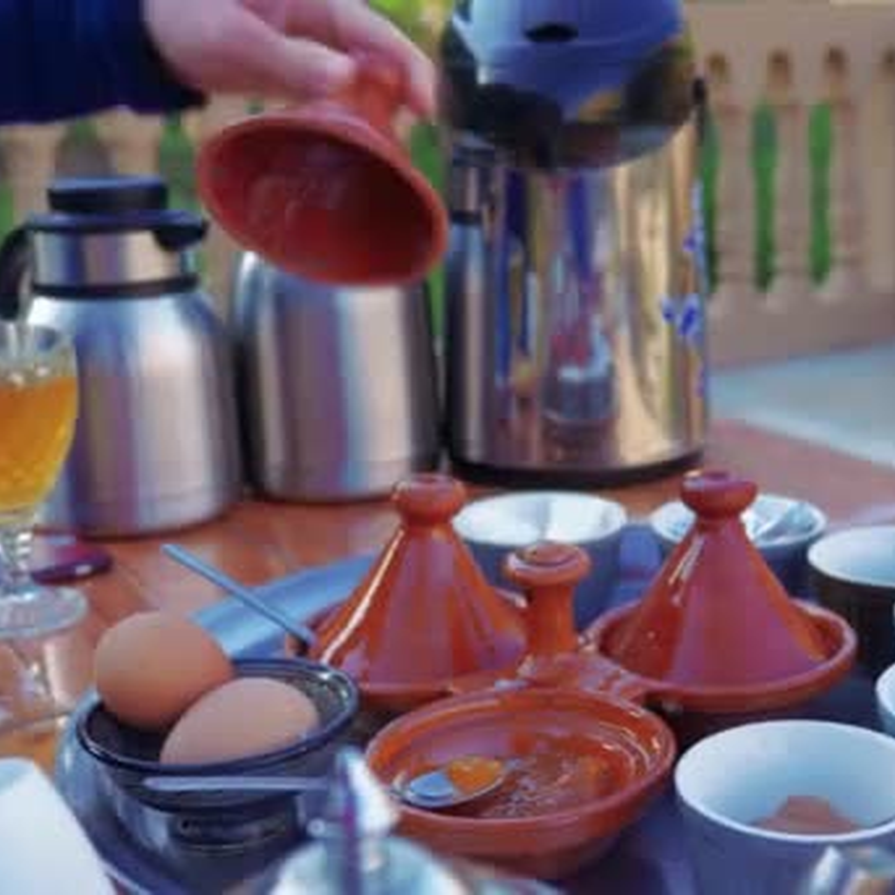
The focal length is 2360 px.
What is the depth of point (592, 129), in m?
1.31
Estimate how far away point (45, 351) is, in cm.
115.8
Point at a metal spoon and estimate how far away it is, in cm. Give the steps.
Location: (406, 791)
Opposite edges: (145, 783), (498, 789)
Span in pixels = √((498 - 145)² + (789 - 783)²) = 353 px
True span ≈ 13.0 cm
Depth = focal length · true span / span in pixels = 2360 · 13.0 / 353 = 86.9 cm
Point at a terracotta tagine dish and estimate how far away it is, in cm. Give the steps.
Location: (537, 741)
Opposite edges: (495, 864), (590, 563)
Span in pixels = √((590 - 495)² + (864 - 563)²) = 316 px
True span ≈ 12.1 cm
Depth = focal length · true span / span in pixels = 2360 · 12.1 / 316 = 90.4 cm
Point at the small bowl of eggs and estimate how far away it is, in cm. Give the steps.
Location: (208, 734)
Opposite edges: (79, 713), (333, 754)
Span in pixels = √((333 - 79)² + (754 - 713)²) = 257 px
True span ≈ 9.8 cm
Depth = focal length · true span / span in pixels = 2360 · 9.8 / 257 = 90.0 cm
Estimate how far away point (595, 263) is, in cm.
135.4
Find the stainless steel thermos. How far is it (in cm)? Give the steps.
Location: (129, 357)
Opposite edges: (87, 181), (168, 527)
Span in pixels = √((168 - 87)² + (527 - 181)²) = 355 px
True span ≈ 19.3 cm
Depth = focal length · true span / span in pixels = 2360 · 19.3 / 355 = 128.3 cm
